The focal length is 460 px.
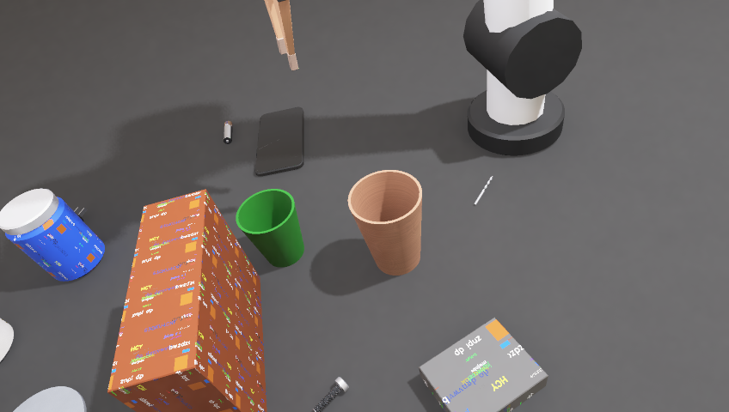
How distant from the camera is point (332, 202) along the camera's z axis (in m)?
0.649

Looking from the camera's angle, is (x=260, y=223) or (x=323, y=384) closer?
(x=323, y=384)

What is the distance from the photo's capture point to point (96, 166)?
0.818 metres

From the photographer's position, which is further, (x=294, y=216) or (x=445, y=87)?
(x=445, y=87)

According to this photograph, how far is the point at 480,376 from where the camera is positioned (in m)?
0.423

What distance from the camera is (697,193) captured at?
54.8cm

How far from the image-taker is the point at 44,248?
581mm

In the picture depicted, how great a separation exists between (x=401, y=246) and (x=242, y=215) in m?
0.198

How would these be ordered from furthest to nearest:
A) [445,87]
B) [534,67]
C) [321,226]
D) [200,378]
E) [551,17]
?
1. [445,87]
2. [321,226]
3. [534,67]
4. [551,17]
5. [200,378]

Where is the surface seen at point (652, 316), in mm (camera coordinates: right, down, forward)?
(285, 109, 458)

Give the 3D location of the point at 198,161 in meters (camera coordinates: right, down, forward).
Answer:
(-0.278, -0.074, 0.772)

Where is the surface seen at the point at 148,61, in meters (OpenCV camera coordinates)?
(-0.504, -0.338, 1.077)

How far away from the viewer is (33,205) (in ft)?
1.889

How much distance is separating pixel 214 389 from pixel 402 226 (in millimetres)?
227

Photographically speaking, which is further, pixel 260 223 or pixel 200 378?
pixel 260 223

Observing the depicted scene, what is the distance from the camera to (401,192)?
52.5 centimetres

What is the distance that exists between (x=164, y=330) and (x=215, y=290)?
64mm

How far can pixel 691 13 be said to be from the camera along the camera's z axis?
0.807 m

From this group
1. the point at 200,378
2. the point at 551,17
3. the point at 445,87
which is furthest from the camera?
the point at 445,87

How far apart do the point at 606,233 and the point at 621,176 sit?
0.329 ft

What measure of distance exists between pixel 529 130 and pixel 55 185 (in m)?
0.781

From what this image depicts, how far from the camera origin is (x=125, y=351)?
350mm

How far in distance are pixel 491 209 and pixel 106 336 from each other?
0.501m
